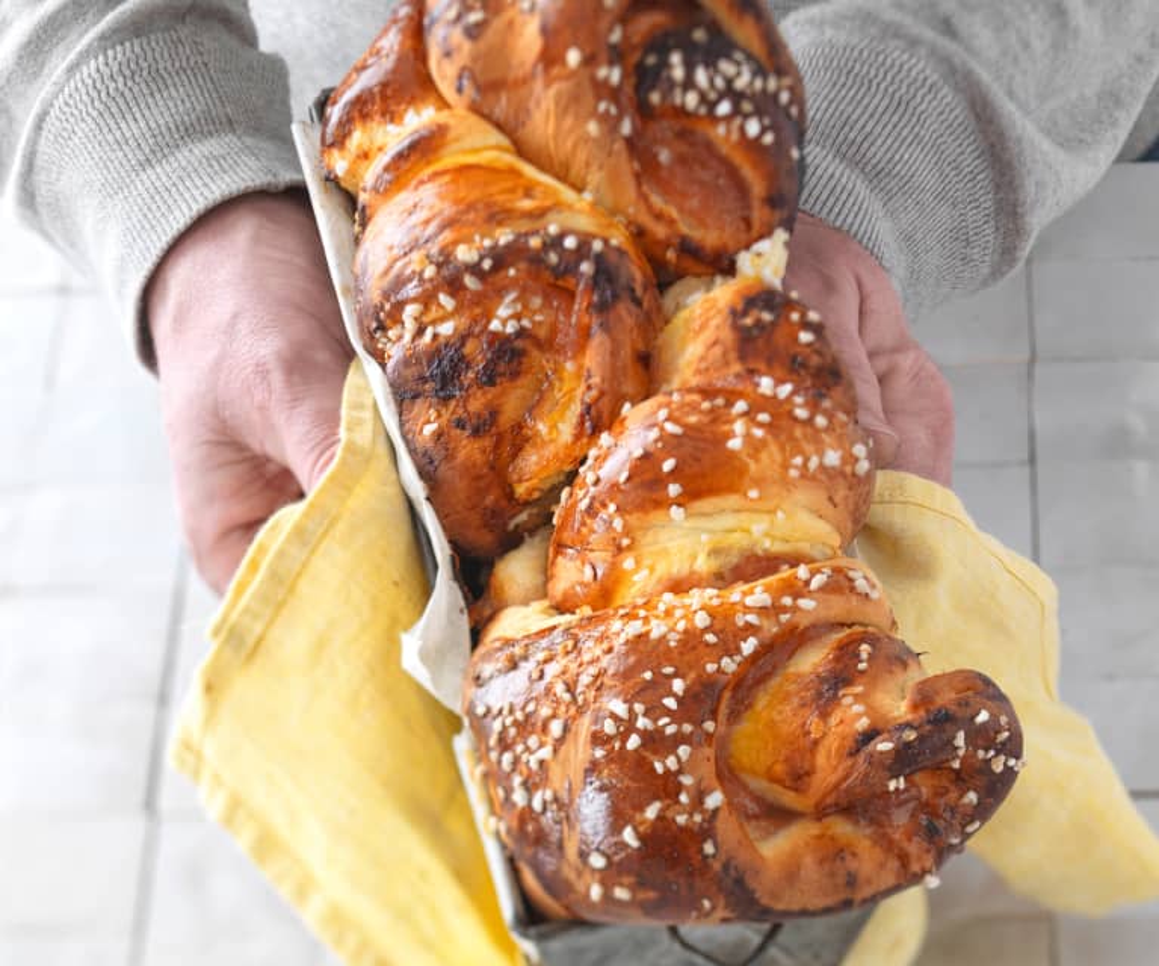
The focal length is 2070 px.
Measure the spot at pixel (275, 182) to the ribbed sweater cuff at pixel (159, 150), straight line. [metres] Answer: Approximately 0.040 m.
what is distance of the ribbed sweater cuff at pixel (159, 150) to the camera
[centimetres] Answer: Approximately 64.2 cm.
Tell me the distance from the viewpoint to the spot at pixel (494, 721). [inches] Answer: Approximately 19.6 in.
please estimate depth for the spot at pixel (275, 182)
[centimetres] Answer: Approximately 63.4 cm.
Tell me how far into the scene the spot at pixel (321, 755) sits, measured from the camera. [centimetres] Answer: Approximately 53.9 cm.
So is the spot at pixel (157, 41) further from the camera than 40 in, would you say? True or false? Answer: False.
